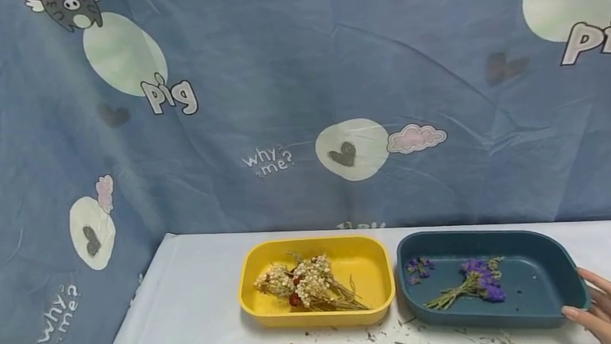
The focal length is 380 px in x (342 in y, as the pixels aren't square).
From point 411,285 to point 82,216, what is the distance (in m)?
0.528

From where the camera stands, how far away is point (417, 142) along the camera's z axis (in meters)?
0.643

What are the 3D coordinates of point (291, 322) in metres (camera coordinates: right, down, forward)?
(-0.022, 0.265, 0.587)

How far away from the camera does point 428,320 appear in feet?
1.896

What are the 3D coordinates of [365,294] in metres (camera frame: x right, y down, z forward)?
(0.098, 0.222, 0.617)

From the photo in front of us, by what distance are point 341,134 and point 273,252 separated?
26.2cm

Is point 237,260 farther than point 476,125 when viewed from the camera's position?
Yes

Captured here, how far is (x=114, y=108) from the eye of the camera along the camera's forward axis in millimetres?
638

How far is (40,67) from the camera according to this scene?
0.536 metres

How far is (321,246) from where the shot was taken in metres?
0.682

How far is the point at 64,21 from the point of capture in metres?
0.537

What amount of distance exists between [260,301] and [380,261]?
0.735 ft

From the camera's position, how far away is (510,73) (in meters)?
0.562

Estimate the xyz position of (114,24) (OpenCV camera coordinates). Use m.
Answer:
(-0.270, -0.231, 0.533)

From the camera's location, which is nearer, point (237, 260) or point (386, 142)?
point (386, 142)

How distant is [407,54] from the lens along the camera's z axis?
1.810 feet

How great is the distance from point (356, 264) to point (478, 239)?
20.7 cm

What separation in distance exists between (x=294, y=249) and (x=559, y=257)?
0.425 m

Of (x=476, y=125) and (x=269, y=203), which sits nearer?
(x=476, y=125)

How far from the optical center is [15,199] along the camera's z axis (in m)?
0.406

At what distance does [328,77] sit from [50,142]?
0.405 metres
